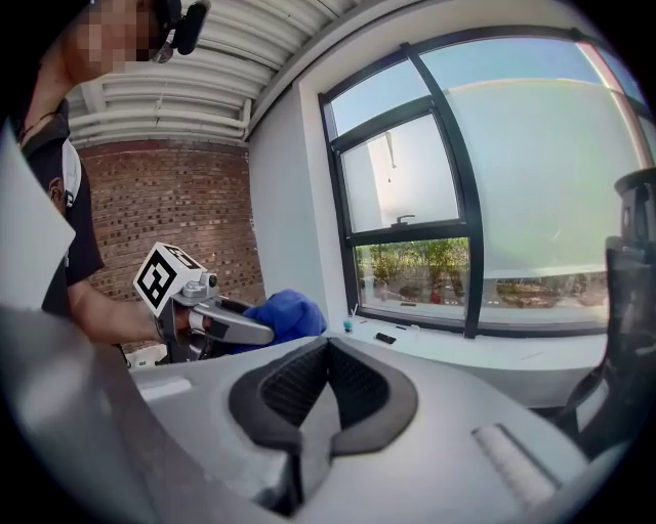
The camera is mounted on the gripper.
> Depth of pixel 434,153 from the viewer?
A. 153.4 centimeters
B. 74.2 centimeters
B
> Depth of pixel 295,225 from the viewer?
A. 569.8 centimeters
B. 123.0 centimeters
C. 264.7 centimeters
B
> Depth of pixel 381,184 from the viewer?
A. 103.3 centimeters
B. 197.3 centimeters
A
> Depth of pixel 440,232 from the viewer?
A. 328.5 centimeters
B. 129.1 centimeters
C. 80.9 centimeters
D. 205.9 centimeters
C
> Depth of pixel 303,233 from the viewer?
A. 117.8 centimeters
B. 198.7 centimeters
A
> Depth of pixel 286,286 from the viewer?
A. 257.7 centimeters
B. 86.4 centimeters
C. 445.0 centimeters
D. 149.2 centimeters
D
